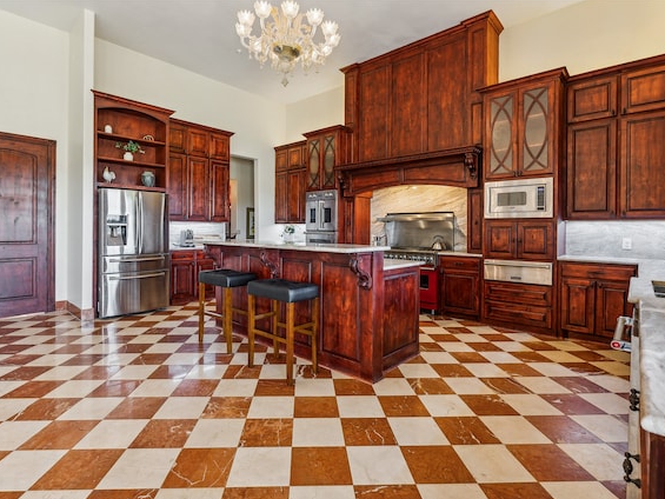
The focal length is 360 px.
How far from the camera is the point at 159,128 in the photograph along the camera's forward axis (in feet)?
18.0

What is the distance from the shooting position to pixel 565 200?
170 inches

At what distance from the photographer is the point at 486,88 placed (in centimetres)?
457

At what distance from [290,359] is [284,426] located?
60 centimetres

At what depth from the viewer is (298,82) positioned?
679 cm

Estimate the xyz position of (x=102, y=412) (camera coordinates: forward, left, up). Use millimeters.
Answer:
(2218, 1457, -1033)

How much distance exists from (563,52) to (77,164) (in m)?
6.31

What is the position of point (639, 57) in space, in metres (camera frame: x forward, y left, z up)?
(4.08, -3.31, 2.08)

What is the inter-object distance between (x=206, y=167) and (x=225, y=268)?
2717 mm

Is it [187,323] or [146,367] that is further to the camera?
[187,323]

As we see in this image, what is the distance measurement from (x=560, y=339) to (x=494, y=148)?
2.32 metres

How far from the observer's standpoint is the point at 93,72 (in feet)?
15.3

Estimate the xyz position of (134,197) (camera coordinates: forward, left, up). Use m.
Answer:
(4.75, 2.68, 0.71)

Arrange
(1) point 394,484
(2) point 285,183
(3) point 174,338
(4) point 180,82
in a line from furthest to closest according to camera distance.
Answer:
(2) point 285,183 > (4) point 180,82 > (3) point 174,338 > (1) point 394,484

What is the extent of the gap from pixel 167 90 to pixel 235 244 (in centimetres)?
382

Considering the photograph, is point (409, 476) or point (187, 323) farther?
point (187, 323)

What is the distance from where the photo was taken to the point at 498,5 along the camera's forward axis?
4492 millimetres

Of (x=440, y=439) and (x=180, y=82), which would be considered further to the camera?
(x=180, y=82)

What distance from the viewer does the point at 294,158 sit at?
729cm

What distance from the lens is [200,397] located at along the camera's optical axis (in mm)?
2468

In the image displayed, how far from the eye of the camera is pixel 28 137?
15.0 ft

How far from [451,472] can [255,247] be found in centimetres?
252

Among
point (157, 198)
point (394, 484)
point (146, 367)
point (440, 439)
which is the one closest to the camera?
point (394, 484)
